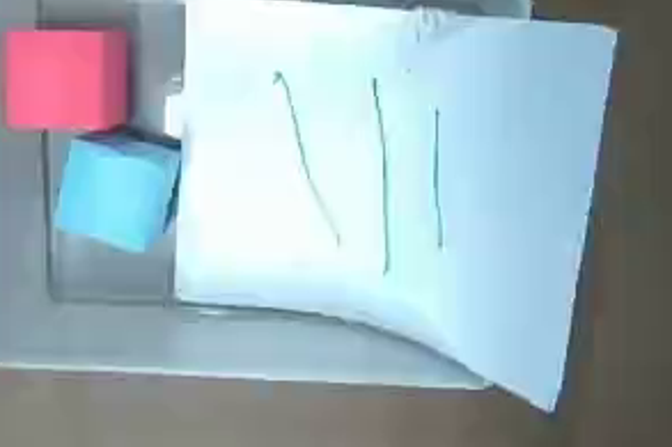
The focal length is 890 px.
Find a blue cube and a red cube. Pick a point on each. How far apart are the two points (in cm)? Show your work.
Blue cube: pixel (115, 191), depth ≈ 56.3 cm
Red cube: pixel (67, 79), depth ≈ 54.6 cm
Gap in the image plane ≈ 7.3 cm
Depth gap = 56.3 - 54.6 = 1.7 cm
Distance = sqrt(gap in the image plane^2 + depth gap^2) = sqrt(7.3^2 + 1.7^2) = 7.5 cm
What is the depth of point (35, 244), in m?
0.612
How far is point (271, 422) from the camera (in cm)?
65.9
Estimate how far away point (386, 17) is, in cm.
58.7
